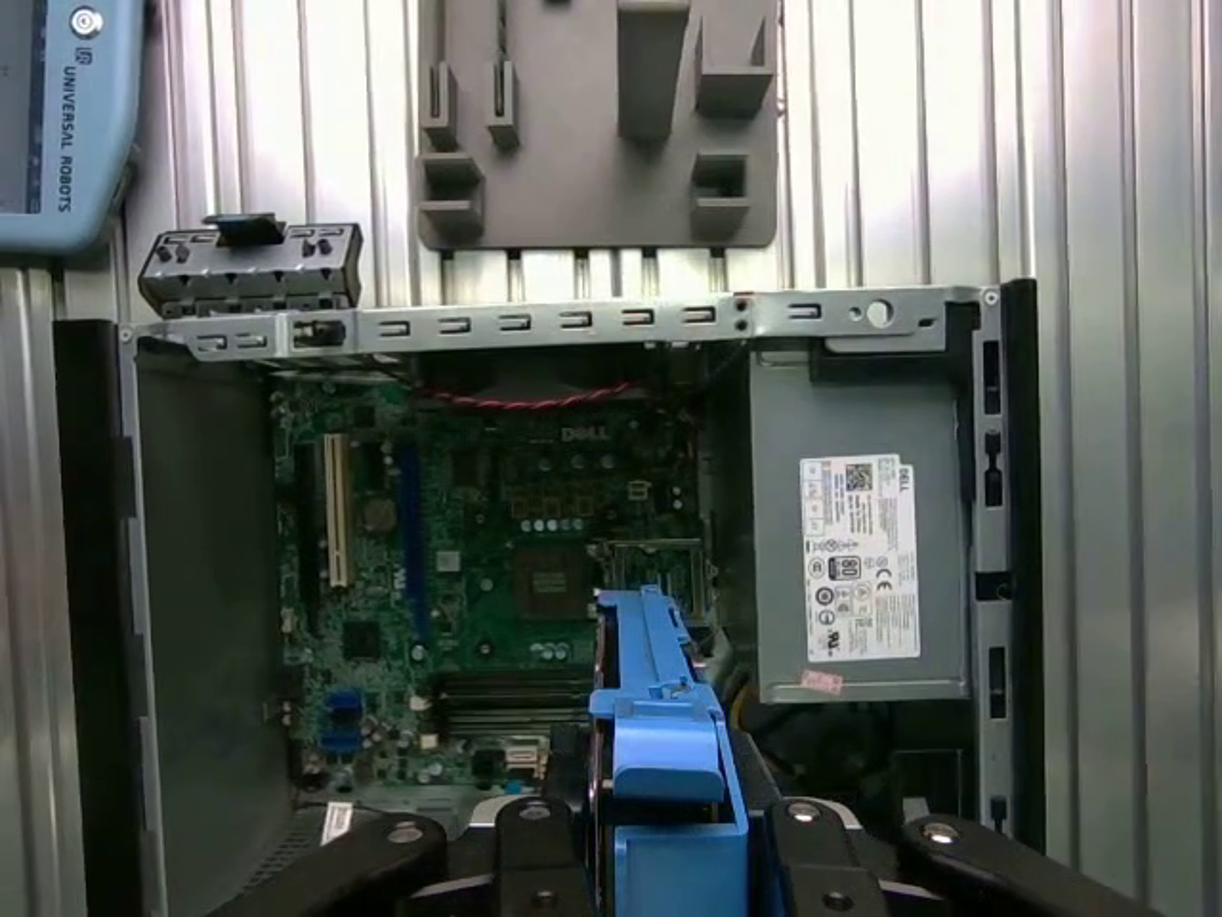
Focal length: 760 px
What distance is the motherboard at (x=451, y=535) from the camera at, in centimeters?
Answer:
The motherboard at (x=451, y=535) lies at roughly 43.3 cm from the camera.
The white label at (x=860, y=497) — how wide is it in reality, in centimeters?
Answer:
A gripper closing on the white label at (x=860, y=497) needs an opening of about 4.2 cm.
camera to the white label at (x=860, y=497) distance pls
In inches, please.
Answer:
The white label at (x=860, y=497) sits 11.2 in from the camera.
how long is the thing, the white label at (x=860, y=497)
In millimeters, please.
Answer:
The object referred to as the white label at (x=860, y=497) is roughly 76 mm long.
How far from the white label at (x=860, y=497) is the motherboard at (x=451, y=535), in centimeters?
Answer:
Taking depth into account, the motherboard at (x=451, y=535) and the white label at (x=860, y=497) are 23.9 cm apart.
